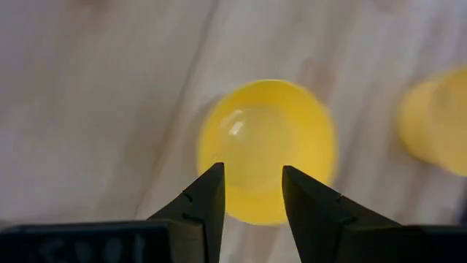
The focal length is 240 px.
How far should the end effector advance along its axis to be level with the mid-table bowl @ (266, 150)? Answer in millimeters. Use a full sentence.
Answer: The mid-table bowl @ (266, 150) lies ahead of the gripper tips, along the gripper axis, by 120mm.
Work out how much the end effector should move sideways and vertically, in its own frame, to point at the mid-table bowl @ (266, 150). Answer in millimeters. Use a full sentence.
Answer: The alignment correction needed for the mid-table bowl @ (266, 150) in the gripper's own frame is 20mm right and 40mm down.
